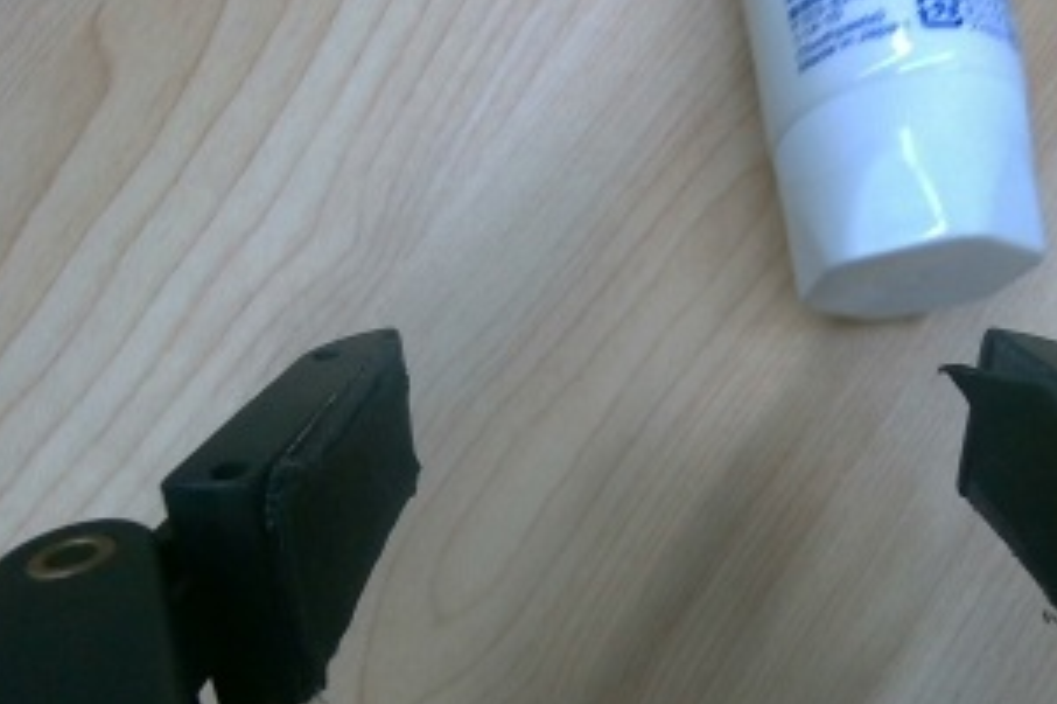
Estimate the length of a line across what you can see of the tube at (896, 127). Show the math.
Actual size ≈ 3.6 cm
Endpoints: (773, 149), (1028, 105)
Size in pixels = √((1028 - 773)² + (149 - 105)²) = 259 px
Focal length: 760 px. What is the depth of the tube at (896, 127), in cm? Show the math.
Depth = focal length × actual size / size in pixels = 760 × 3.6 / 259 = 10.6 cm
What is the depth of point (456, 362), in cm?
14.3
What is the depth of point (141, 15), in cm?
15.4
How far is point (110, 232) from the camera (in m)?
0.149
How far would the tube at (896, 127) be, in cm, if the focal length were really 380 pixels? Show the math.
Depth = focal length × actual size / size in pixels = 380 × 3.6 / 259 = 5.3 cm
